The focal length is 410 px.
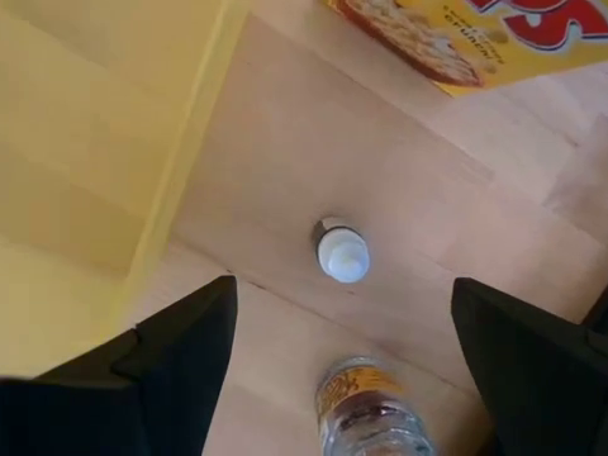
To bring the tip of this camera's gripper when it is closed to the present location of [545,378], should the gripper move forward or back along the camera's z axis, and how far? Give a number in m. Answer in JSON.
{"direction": "back", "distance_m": 0.039}

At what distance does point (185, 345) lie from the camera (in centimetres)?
7.2

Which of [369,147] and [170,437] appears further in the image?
[369,147]

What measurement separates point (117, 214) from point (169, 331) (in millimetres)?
114

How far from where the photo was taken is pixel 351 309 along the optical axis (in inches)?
7.33

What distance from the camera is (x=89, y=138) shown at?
0.164 m

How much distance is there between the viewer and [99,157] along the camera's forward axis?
16.6 cm

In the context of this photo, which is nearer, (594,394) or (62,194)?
(594,394)

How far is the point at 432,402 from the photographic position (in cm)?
19.8

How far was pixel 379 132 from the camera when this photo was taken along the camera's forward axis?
17.3 cm

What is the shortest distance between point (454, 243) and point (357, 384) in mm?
75

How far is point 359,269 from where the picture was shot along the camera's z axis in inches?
5.42

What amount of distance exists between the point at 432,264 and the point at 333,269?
6.7cm

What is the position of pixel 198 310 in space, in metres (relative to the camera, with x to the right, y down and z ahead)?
(-0.021, 0.016, 0.082)

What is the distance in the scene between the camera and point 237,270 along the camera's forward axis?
179mm

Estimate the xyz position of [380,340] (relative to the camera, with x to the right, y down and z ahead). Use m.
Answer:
(0.035, 0.052, 0.190)

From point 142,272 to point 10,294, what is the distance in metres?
0.055

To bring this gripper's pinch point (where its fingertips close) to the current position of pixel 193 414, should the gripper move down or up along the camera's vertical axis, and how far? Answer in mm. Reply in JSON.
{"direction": "down", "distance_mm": 17}

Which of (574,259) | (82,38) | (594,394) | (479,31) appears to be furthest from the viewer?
(574,259)

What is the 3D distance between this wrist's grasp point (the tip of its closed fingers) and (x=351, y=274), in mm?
29

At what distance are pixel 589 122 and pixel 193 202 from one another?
177 millimetres

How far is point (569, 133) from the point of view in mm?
179

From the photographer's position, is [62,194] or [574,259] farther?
[574,259]

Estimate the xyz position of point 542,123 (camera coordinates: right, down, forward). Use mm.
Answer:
(105, -46, 178)

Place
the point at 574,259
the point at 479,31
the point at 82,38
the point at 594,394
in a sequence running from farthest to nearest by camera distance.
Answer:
the point at 574,259 → the point at 82,38 → the point at 479,31 → the point at 594,394

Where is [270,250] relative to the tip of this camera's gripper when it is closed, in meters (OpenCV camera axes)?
(-0.027, -0.008, 0.069)
